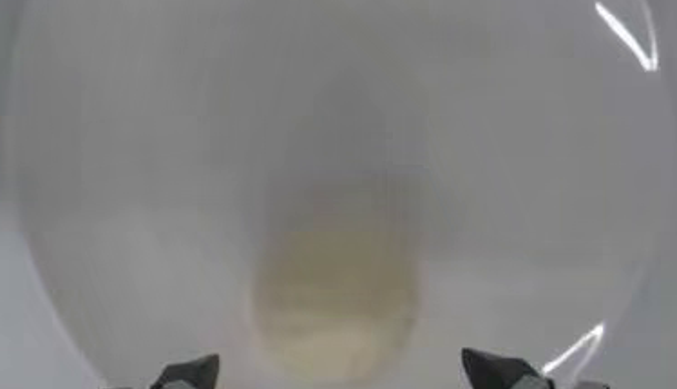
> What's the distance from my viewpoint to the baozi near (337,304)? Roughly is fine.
0.29 meters.
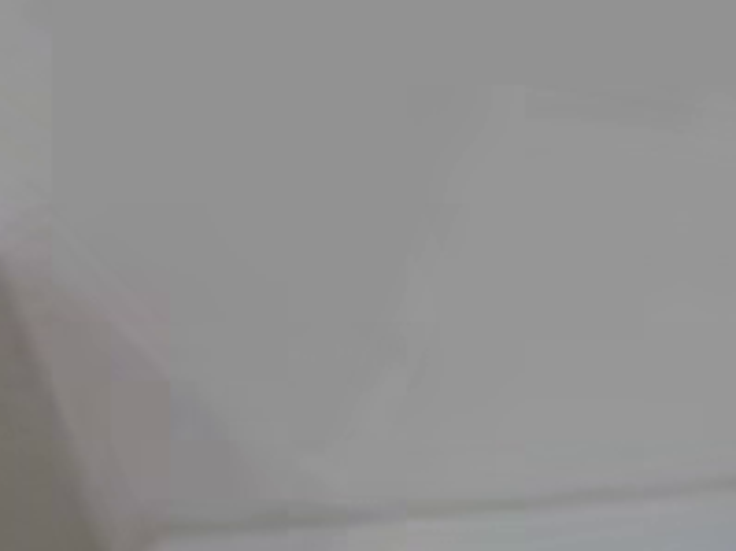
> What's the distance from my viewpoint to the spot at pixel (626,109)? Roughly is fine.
0.71 meters.
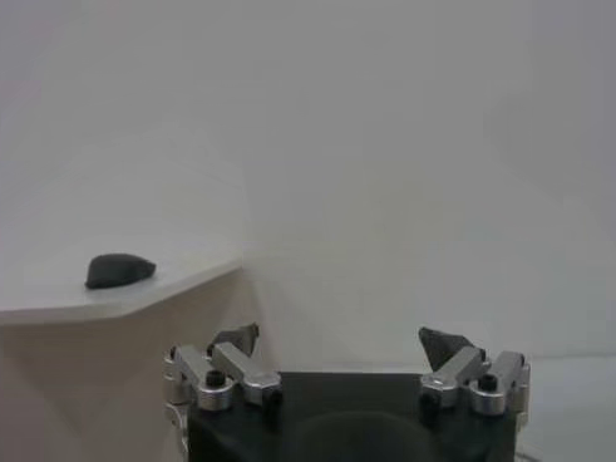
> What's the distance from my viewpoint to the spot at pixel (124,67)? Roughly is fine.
0.73 meters.
